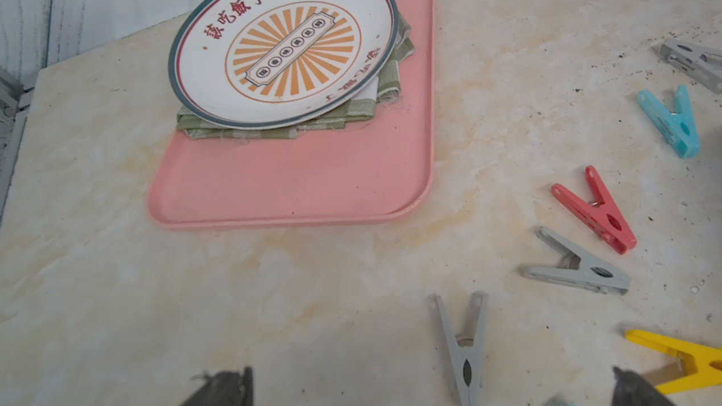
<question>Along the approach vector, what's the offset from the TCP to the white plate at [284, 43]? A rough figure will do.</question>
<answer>About 29 centimetres.</answer>
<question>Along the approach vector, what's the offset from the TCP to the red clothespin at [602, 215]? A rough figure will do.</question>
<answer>About 13 centimetres.</answer>
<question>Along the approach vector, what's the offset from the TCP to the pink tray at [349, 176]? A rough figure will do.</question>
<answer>About 18 centimetres.</answer>
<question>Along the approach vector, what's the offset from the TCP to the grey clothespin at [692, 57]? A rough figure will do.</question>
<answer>About 23 centimetres.</answer>
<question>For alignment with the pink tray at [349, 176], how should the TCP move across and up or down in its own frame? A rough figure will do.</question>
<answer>The in-plane displacement from the gripper axis to the pink tray at [349, 176] amounts to 5 centimetres to the left and 5 centimetres down.</answer>
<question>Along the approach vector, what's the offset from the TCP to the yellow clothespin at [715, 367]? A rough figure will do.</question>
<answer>About 7 centimetres.</answer>
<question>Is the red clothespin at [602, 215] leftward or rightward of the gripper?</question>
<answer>Right, judging by the image.</answer>
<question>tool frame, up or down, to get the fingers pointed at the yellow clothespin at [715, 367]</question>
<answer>Shift down.</answer>
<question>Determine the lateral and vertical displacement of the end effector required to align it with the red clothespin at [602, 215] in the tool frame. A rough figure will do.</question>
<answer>Move 11 centimetres to the right and 4 centimetres down.</answer>
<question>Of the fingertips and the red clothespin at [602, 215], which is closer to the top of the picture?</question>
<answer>The red clothespin at [602, 215] is nearer the top of the picture than the fingertips.</answer>
